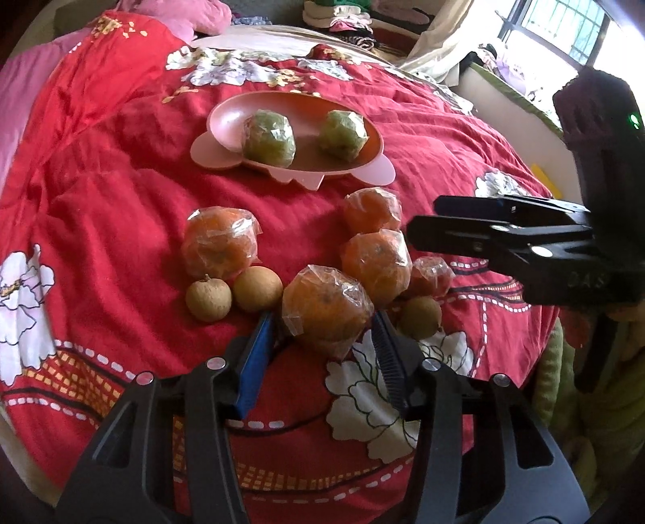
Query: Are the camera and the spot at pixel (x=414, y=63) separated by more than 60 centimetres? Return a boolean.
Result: true
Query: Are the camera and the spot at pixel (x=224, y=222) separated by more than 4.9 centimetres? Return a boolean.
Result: true
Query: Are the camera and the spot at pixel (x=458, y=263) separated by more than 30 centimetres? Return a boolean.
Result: false
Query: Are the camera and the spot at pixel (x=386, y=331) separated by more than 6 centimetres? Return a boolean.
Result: true
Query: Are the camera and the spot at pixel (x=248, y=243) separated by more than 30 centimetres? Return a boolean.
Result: false
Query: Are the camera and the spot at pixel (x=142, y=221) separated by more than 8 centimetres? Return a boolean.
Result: true
